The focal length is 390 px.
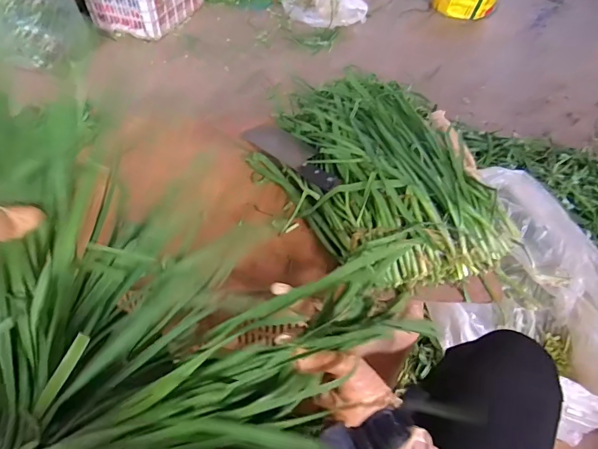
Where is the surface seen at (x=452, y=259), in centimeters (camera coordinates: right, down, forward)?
(20.9, 4.7, 53.6)

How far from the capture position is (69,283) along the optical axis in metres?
0.346

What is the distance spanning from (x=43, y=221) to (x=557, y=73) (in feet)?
7.523

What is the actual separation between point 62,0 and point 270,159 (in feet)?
4.381

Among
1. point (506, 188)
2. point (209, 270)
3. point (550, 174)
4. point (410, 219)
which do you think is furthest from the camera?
point (550, 174)

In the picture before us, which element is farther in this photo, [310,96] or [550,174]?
[550,174]

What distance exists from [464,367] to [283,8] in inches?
79.28

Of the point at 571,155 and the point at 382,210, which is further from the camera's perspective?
the point at 571,155

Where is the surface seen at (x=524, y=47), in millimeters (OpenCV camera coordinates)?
(1137, -889, 1989)

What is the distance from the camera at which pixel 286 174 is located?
69.4 centimetres

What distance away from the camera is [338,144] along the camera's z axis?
659 millimetres

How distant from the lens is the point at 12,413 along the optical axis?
32.9 centimetres

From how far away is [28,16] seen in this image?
141.7 centimetres

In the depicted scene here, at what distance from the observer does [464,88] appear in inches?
66.18

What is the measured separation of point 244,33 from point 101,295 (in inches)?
70.57

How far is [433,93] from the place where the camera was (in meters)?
1.600

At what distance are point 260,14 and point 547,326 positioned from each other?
1.885 meters

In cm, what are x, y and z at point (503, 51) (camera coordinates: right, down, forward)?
(101.5, -85.7, 195.9)

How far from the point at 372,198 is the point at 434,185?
9.9cm

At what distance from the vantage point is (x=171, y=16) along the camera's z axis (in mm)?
1860

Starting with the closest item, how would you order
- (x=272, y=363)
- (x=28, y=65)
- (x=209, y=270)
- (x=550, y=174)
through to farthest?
(x=272, y=363)
(x=209, y=270)
(x=550, y=174)
(x=28, y=65)

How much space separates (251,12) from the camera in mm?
2033

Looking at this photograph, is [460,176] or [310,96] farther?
[310,96]
